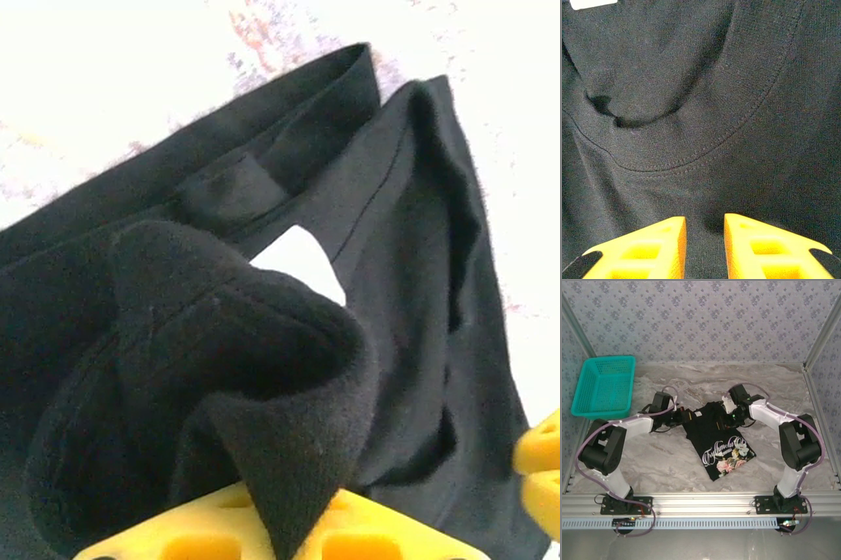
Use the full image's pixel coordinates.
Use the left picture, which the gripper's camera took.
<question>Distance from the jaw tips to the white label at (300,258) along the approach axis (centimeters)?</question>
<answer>About 6.1 cm.</answer>
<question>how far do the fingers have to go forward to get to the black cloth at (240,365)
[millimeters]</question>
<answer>The black cloth at (240,365) is 7 mm ahead.</answer>
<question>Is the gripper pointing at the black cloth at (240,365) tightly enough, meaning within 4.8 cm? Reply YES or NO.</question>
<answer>YES</answer>
